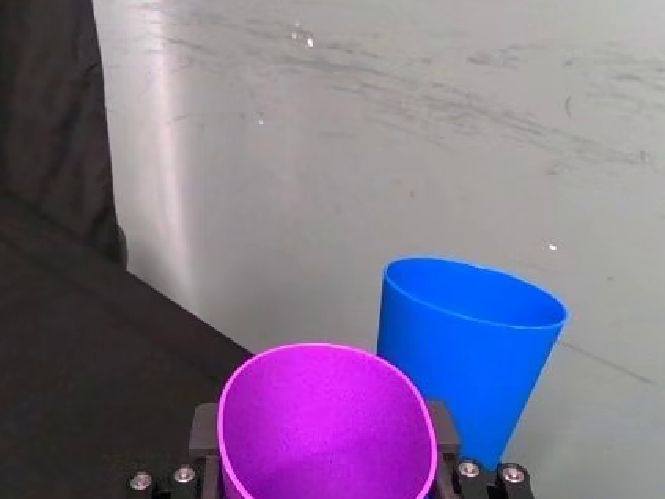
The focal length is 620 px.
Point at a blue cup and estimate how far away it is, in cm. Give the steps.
Position in the image: (470, 331)
Opposite edges: (381, 314), (533, 386)
Size in pixels = sqrt((533 - 381)**2 + (386 - 314)**2) = 168 px
True size ~ 5.8 cm
Distance = focal length * true size / size in pixels = 620 * 5.8 / 168 = 21.4 cm
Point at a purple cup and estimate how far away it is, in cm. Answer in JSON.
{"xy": [327, 441], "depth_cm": 17.2}
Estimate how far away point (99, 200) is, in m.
0.874
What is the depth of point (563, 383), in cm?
59.5
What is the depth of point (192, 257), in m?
1.062
